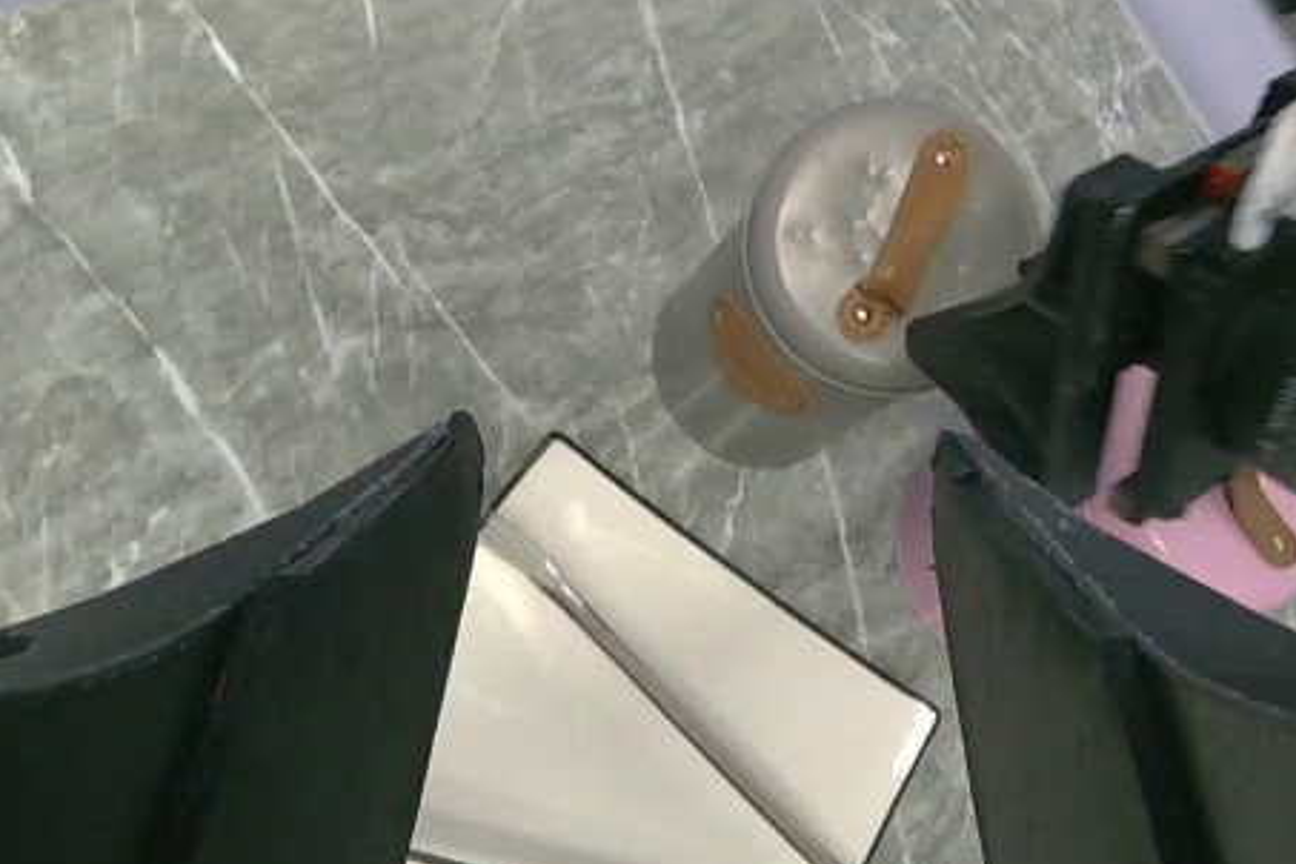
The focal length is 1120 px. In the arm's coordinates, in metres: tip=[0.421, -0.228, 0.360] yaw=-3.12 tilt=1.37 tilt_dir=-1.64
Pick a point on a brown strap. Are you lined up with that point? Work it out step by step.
Brown strap: pixel (882, 296)
Going straight down, the gripper lands at: (391, 725)
Gap right in the image: about 0.128 m
Gap up in the image: about 0.133 m
Image right, in the arm's axes = (cos(yaw), sin(yaw)) = (cos(-3.12), sin(-3.12)) = (-1.000, -0.022)
Image up, in the arm's axes = (-sin(yaw), cos(yaw)) = (0.022, -1.000)
Move = gap right * image right + gap up * image up = 0.128 * (-1.000, -0.022) + 0.133 * (0.022, -1.000) = (-0.125, -0.136) m
New position = tip + move = (0.421, -0.228) + (-0.125, -0.136) = (0.296, -0.364) m
Length of the move = sqrt((-0.125)^2 + (-0.136)^2) = 0.185 m
Lined up (within 0.02 m)? 0.185 >= 0.02, so no
